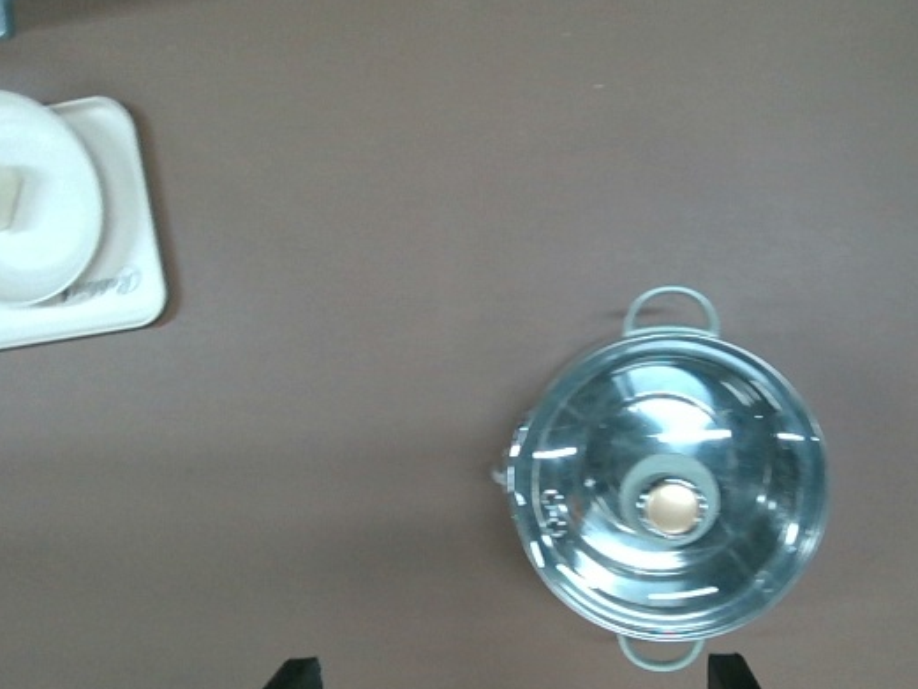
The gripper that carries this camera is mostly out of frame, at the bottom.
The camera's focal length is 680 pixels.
How much do the fingers need to go left or right to get in line with the pot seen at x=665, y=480?
The left/right gap between the gripper fingers and the pot measures 0.087 m to the right.
If we only count the gripper's forward direction, how far is the pot from the fingertips?
Measured along the approach axis, the fingertips are short of the pot by 0.319 m.
